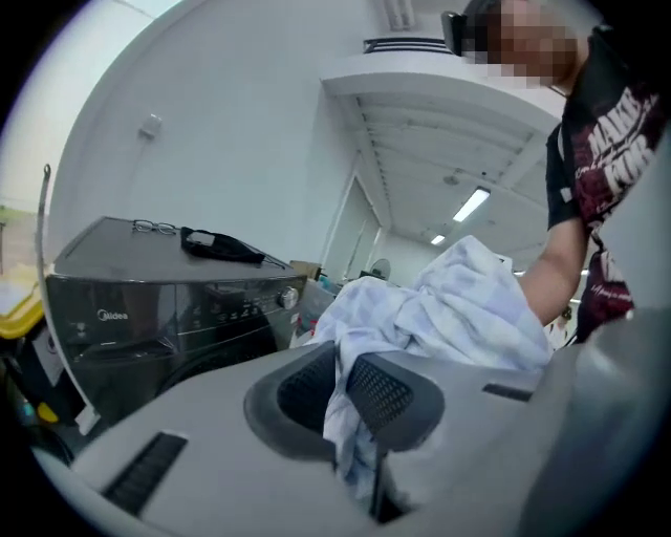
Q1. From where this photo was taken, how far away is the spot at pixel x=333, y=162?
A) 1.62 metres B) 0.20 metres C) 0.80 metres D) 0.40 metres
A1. A)

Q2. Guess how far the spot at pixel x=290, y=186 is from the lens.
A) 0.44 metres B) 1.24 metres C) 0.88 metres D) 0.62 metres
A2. B)

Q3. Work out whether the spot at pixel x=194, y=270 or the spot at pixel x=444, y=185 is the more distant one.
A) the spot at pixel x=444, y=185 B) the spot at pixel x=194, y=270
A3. A)

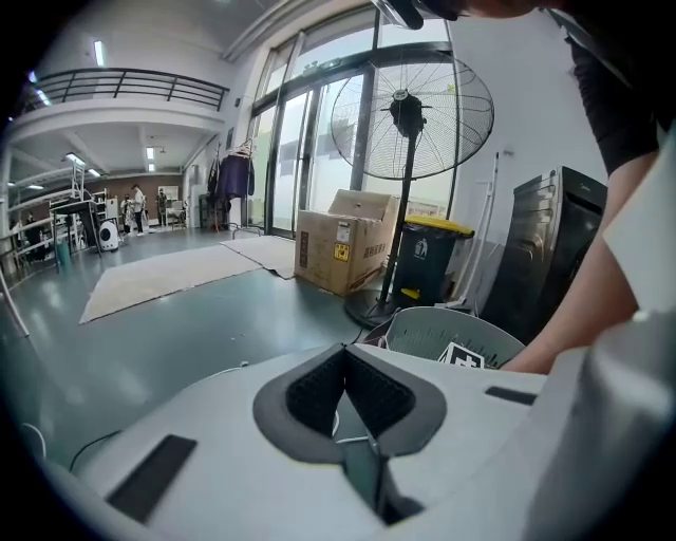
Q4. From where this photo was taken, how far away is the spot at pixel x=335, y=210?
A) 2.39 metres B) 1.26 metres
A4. B)

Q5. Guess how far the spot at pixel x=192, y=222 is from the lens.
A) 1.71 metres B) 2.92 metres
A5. B)

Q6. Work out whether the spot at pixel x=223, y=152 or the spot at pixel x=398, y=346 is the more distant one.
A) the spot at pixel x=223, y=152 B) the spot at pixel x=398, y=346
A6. A)

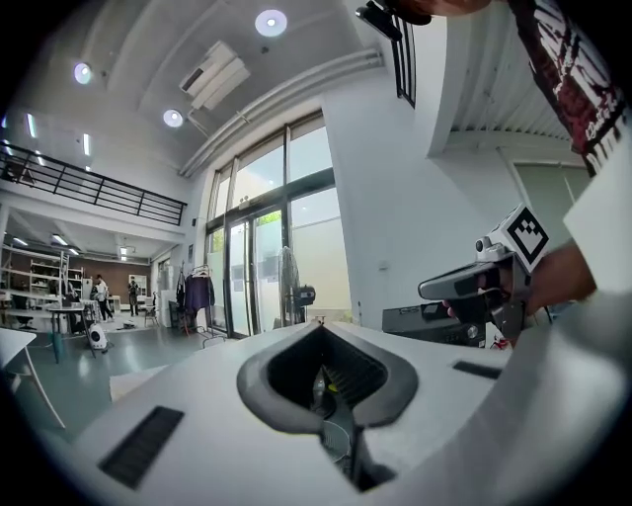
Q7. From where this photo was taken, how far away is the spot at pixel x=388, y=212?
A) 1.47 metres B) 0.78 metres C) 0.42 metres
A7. A)

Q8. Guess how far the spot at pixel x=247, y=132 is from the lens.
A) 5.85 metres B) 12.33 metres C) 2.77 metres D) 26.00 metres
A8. C)

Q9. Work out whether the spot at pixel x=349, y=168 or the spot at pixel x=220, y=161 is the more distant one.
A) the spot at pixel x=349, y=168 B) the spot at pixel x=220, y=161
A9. B)

